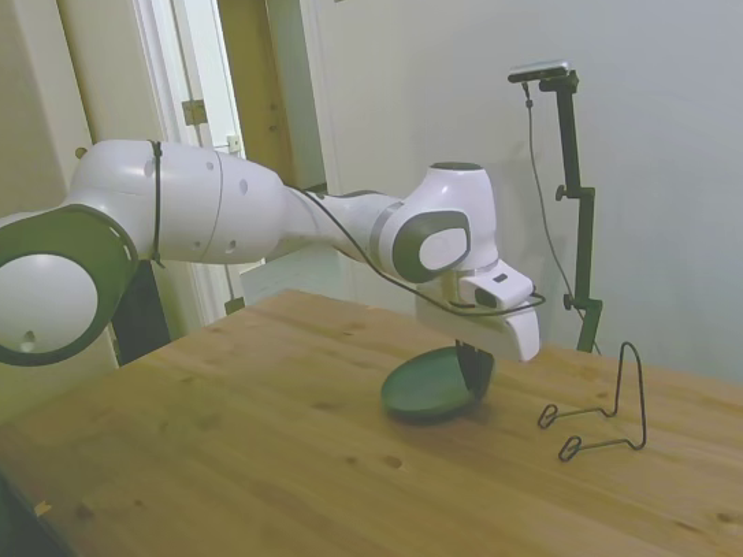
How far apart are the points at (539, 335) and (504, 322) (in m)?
0.050
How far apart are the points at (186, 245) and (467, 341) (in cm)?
43.7
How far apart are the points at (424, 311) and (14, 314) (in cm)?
55.6
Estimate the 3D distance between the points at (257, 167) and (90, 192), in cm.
14.3
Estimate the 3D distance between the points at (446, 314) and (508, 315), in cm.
12.0
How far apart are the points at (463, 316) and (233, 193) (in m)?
0.393
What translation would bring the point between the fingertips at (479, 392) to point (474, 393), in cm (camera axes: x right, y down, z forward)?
-0.9, 0.0, -0.5
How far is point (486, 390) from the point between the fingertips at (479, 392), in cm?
1.1
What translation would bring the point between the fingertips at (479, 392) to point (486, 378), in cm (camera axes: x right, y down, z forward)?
0.6, -2.5, -1.9
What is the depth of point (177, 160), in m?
0.461
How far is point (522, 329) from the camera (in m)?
0.659
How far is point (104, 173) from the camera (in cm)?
43.2
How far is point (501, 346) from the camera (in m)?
0.694
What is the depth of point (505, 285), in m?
0.671
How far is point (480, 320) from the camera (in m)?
0.714
